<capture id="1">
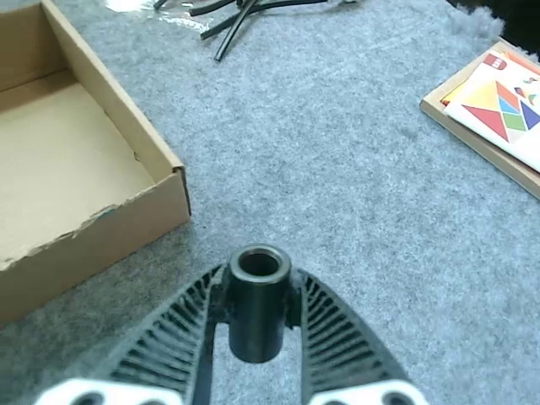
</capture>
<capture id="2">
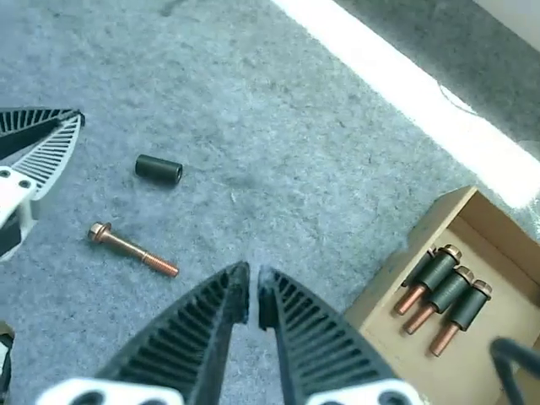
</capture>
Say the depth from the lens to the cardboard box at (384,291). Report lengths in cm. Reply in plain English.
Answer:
The range from the camera to the cardboard box at (384,291) is 28.4 cm.
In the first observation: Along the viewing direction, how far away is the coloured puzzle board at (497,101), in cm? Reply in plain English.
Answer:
The picture puts the coloured puzzle board at (497,101) at a depth of 29.1 cm.
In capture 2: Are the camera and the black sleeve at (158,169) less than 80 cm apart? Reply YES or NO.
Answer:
YES
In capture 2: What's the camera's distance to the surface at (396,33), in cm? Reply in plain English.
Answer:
As far as I can tell, the surface at (396,33) is 37.9 cm from the camera.
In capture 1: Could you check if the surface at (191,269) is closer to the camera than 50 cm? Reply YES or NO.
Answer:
YES
